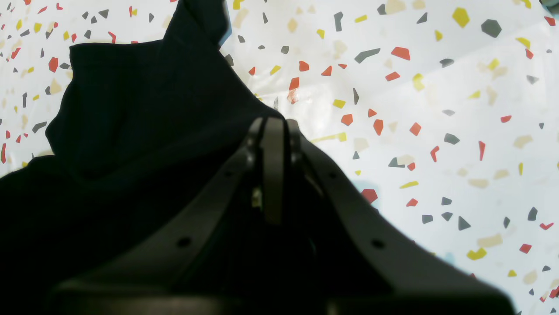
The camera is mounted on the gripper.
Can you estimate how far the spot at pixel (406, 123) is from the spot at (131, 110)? 0.222 m
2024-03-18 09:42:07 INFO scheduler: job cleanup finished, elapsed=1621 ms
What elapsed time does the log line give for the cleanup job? The log line gives an elapsed time of 1621 ms.
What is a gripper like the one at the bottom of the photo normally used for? It is normally used for grasping and holding objects.
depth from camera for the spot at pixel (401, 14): 0.183 m
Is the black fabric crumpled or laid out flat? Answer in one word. Crumpled
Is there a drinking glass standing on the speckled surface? No, there is no drinking glass on the speckled surface.
